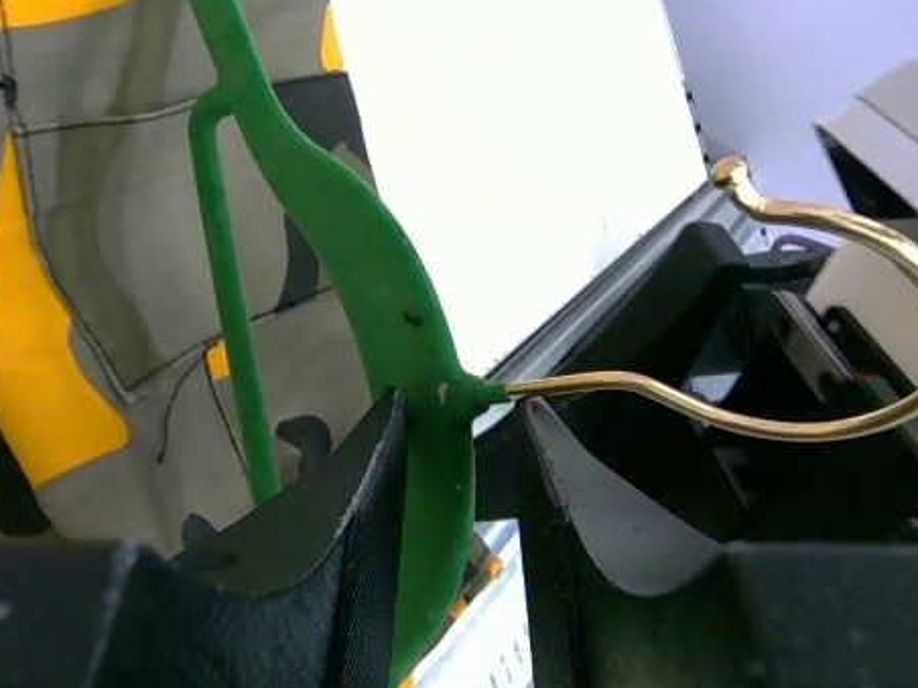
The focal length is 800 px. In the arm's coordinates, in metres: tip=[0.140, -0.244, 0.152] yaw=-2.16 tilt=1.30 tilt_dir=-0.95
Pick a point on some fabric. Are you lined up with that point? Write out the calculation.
Fabric: at (37, 67)
Spot straight below the gripper: (457, 412)
Error right in the image ≈ -0.053 m
Error up in the image ≈ 0.077 m
Image right, in the arm's axes = (cos(yaw), sin(yaw)) = (cos(-2.16), sin(-2.16)) = (-0.556, -0.831)
Image up, in the arm's axes = (-sin(yaw), cos(yaw)) = (0.831, -0.556)
Move = error right * image right + error up * image up = -0.053 * (-0.556, -0.831) + 0.077 * (0.831, -0.556) = (0.093, 0.001) m
Target = tip + move = (0.140, -0.244) + (0.093, 0.001) = (0.233, -0.243) m
Distance to move = sqrt(0.093^2 + 0.001^2) = 0.093 m
Lined up (within 0.02 m)? 0.093 >= 0.02, so no
